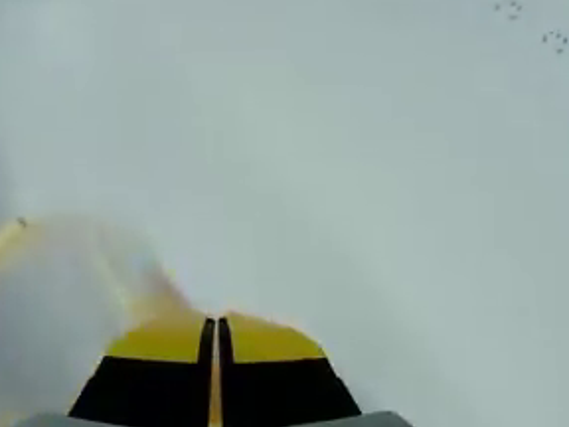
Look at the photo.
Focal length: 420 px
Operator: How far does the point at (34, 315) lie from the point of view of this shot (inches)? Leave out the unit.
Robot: 8.2
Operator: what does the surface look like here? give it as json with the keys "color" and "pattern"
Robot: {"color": "pale grey-white", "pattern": "mostly plain, with a few small dark dots in one corner"}
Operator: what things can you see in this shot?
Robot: gripper fingers, blurry yellowish see-through thing, pale surface
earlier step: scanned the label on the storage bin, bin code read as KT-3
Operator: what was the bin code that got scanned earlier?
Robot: KT-3
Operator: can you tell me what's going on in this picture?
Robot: a gripper's two fingers point out over a pale surface, with a blurry, curved, yellowish see-through thing off to the left and some small dark dots in the top right corner.
